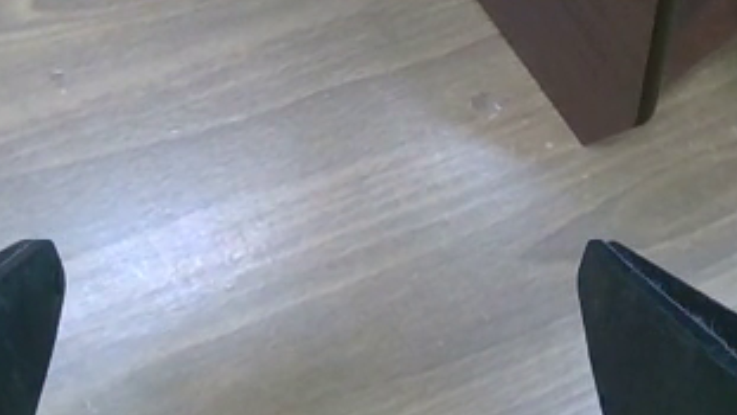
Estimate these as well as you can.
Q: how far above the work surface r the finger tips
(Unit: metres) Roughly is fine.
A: Approx. 0.17 metres.
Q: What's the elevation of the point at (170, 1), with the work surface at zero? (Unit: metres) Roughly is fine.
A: Approx. 0.00 metres.
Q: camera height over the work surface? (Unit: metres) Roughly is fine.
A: Approx. 0.32 metres.
